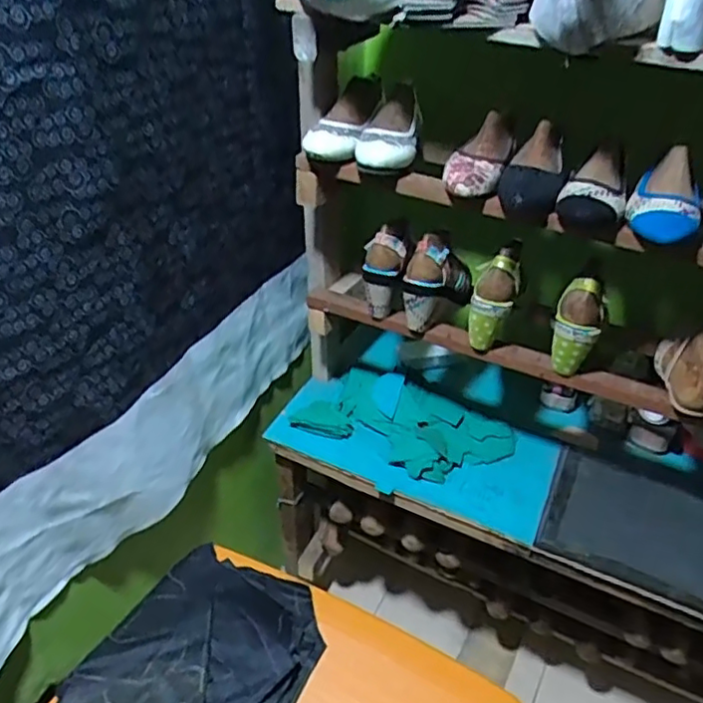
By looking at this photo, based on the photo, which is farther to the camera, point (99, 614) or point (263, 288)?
point (263, 288)

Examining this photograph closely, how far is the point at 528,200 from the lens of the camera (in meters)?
0.823

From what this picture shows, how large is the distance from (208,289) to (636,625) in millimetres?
942

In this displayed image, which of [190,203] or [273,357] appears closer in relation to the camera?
[190,203]

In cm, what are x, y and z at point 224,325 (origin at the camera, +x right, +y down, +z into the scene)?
(-21.5, -4.5, 106.4)

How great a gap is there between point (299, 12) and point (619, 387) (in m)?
0.693

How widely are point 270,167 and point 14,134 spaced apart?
460 mm

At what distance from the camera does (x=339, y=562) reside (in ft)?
5.419

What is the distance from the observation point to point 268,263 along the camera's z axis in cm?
111.3

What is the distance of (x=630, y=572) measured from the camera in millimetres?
981

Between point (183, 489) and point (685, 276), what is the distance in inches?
34.73

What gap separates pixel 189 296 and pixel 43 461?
304mm

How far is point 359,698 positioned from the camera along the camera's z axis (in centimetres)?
72.6

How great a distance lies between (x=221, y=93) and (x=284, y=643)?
2.417 ft

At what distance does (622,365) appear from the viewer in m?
1.243

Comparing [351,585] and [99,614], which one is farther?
[351,585]

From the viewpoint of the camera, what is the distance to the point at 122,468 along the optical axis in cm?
90.6

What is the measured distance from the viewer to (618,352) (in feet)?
3.957

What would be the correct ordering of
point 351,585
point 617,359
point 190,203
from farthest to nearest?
point 351,585, point 617,359, point 190,203

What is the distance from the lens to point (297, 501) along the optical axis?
1349 mm

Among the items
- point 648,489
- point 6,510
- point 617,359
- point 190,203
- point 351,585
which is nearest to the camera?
point 6,510

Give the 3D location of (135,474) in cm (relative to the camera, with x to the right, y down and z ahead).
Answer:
(-32.0, 18.3, 93.5)

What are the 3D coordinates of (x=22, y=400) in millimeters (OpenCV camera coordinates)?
(-379, 57, 724)
